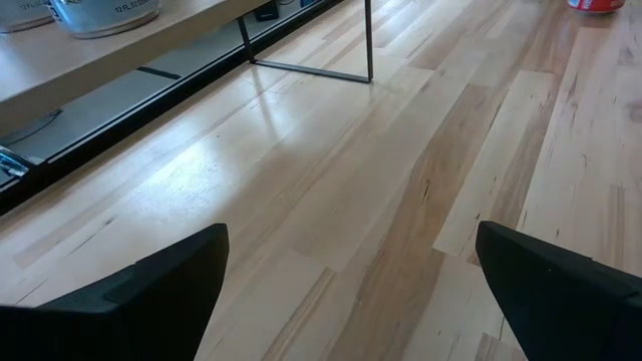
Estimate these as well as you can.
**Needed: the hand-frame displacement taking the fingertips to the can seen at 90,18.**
Left by 5.3 inches, up by 3.1 inches, forward by 3.7 inches.

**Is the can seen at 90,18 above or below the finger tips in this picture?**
Above.

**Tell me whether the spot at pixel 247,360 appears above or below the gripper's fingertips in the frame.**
Below.

